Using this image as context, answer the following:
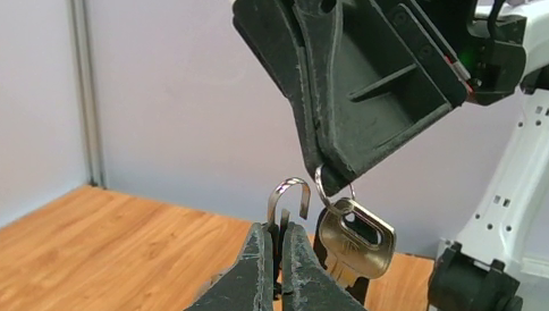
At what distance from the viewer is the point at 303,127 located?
169mm

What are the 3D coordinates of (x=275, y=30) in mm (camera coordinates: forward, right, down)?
(216, 0, -54)

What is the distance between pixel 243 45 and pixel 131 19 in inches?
9.11

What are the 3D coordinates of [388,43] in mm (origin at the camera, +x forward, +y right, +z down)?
(208, 48, -47)

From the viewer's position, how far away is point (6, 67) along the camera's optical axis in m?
0.832

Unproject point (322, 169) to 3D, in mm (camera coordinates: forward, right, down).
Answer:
(153, 15, 5)

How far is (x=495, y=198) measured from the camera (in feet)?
1.677

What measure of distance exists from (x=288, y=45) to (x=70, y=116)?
88.1 centimetres

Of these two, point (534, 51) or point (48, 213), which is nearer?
point (534, 51)

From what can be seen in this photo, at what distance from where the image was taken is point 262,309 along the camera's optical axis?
3.26 inches

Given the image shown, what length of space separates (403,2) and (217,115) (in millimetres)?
724

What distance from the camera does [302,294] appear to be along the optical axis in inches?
3.52

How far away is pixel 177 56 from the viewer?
919 mm

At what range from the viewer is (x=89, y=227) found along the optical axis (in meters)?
0.852

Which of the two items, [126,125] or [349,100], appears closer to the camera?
[349,100]

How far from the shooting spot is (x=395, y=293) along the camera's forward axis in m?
0.702

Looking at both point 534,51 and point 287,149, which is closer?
point 534,51

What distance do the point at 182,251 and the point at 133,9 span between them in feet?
1.502

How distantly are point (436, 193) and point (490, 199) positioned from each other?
1.011 feet

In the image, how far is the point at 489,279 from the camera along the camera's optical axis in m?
0.483

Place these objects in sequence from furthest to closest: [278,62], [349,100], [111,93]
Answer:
[111,93] → [278,62] → [349,100]

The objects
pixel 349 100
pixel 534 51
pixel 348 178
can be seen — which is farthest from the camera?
pixel 534 51
